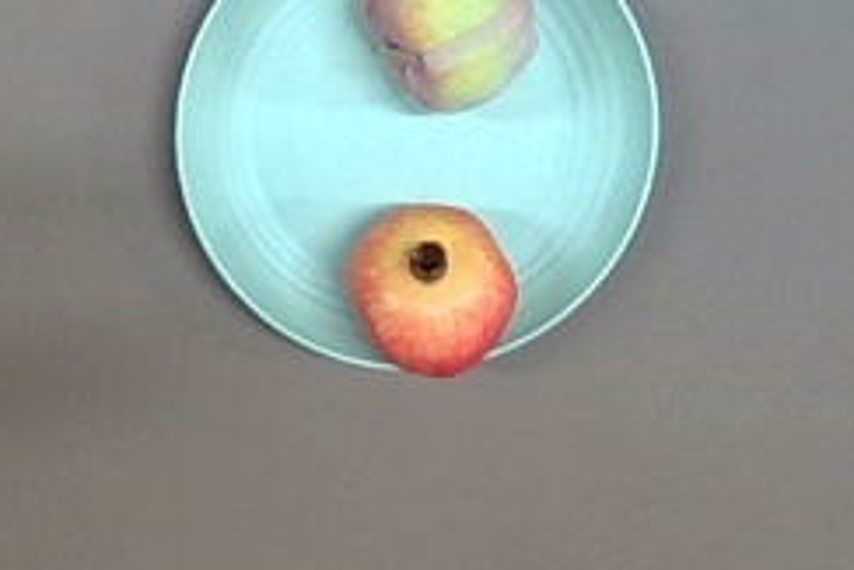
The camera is 25.5 in above the table.
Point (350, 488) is 0.0 in above the table.
